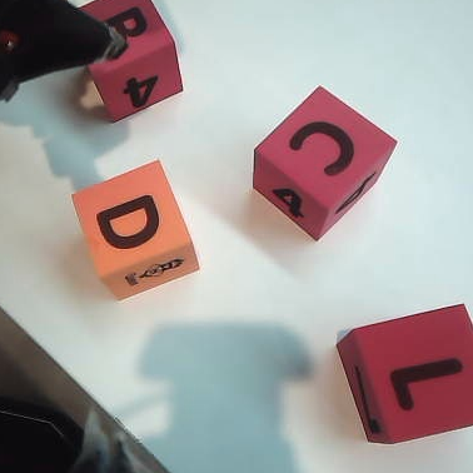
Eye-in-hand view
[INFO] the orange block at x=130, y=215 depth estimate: 0.293 meters
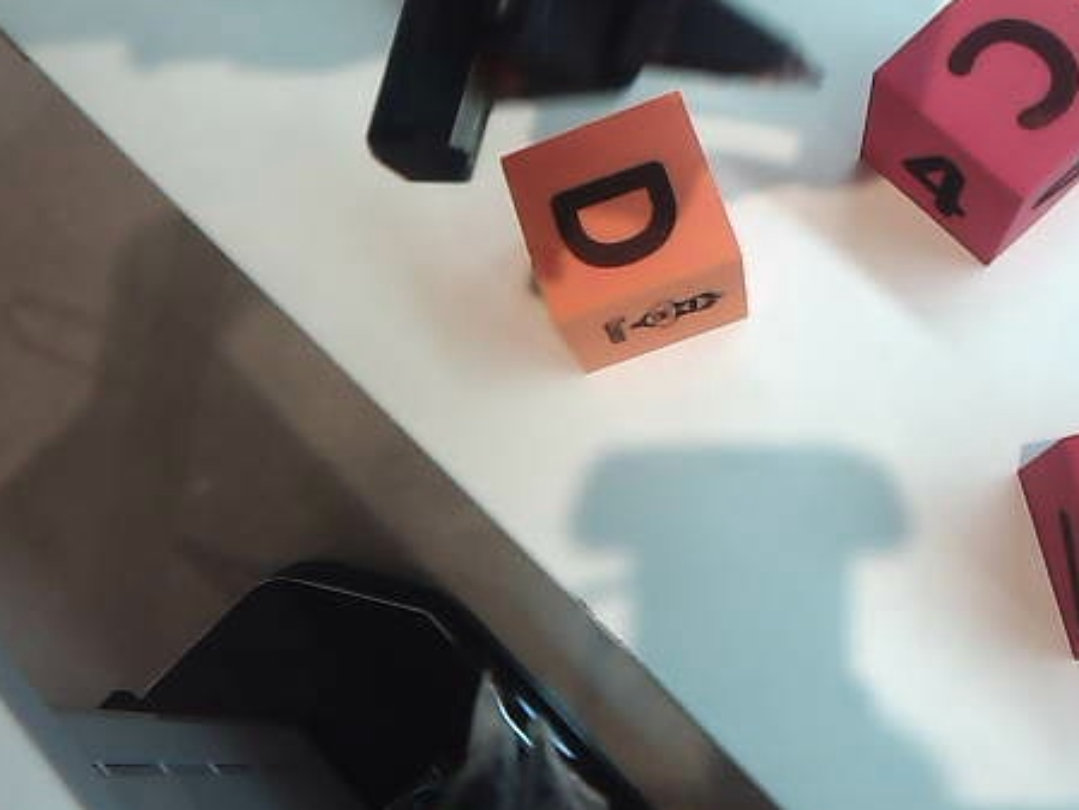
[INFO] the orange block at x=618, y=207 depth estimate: 0.280 meters
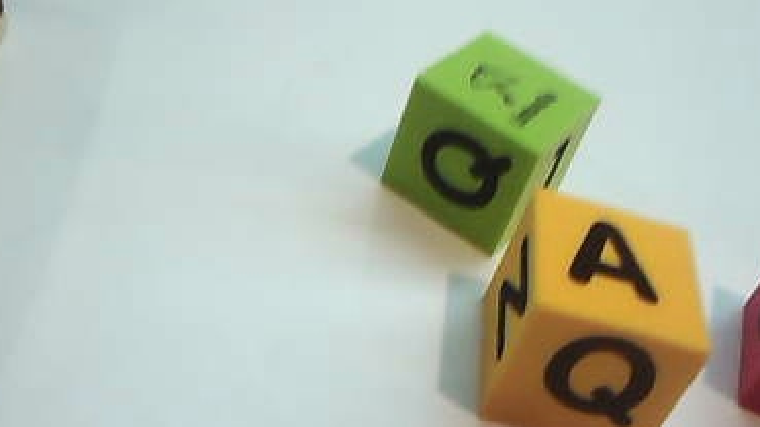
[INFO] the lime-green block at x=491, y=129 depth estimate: 0.309 meters
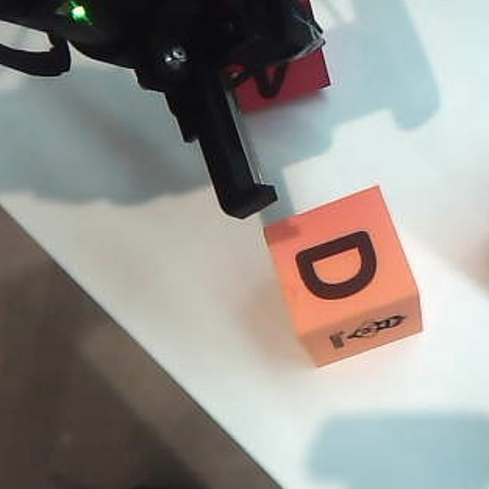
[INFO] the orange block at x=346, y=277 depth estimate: 0.279 meters
